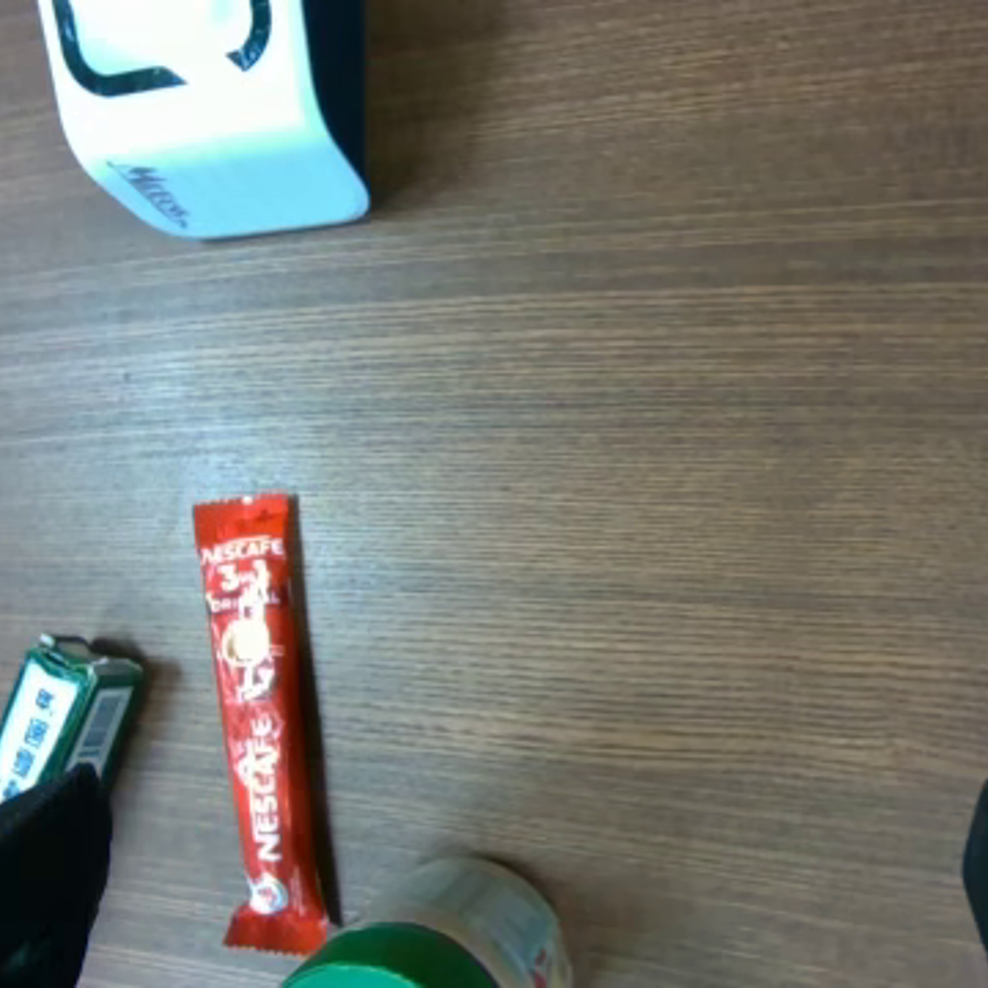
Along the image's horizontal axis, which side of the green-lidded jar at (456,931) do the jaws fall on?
right
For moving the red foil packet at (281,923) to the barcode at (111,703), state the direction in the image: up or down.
up
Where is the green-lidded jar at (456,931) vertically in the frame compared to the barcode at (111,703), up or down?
down
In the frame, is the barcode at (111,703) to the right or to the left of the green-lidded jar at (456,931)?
left
